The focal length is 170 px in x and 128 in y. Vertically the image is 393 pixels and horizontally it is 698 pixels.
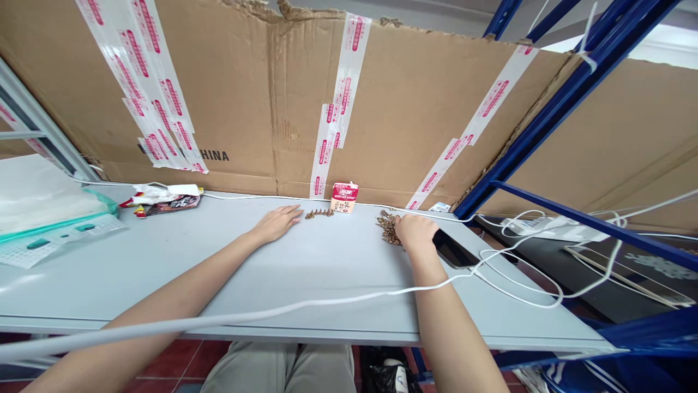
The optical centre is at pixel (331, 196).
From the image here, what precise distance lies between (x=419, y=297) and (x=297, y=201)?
422mm

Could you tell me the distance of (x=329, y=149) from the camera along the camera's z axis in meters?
0.438

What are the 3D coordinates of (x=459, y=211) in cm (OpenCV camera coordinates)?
(41.0, 6.4, 54.7)

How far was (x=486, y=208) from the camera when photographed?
0.601 m

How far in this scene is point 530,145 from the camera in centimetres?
41.0

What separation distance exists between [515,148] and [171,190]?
0.875 metres

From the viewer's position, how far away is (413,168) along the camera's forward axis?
474mm

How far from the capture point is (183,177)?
0.500 m

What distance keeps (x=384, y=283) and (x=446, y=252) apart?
18.22 inches

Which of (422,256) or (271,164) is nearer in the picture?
(422,256)

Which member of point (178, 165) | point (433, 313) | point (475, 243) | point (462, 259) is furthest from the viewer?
point (462, 259)

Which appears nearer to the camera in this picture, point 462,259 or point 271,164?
point 271,164

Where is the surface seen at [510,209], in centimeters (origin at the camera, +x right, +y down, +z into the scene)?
(62.8, 6.1, 60.0)

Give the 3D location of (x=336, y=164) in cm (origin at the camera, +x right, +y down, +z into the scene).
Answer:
(1.1, -11.5, 46.3)

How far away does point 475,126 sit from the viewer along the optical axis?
0.404 meters

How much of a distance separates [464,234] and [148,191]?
805 mm

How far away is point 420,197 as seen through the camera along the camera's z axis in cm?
54.2

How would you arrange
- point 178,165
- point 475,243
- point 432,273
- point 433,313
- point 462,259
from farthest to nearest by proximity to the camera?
point 462,259 > point 178,165 > point 475,243 > point 432,273 > point 433,313

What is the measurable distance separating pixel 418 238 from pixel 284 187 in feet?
1.296

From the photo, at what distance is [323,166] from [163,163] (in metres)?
0.443

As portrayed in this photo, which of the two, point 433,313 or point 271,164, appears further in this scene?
point 271,164

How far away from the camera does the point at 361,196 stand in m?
0.529

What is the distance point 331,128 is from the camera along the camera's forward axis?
1.324 feet
